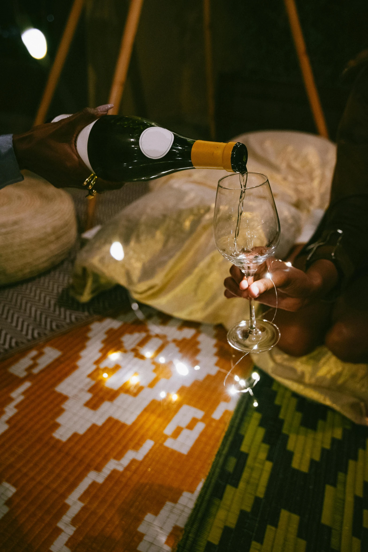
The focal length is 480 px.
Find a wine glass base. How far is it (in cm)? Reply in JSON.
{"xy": [253, 337], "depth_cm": 75.6}
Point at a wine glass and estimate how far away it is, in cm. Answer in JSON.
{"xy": [248, 245], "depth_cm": 62.7}
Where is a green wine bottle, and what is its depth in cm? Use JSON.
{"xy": [151, 151], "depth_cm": 56.4}
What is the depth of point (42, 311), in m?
1.051
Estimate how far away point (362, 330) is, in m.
0.788
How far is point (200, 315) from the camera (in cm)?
98.2
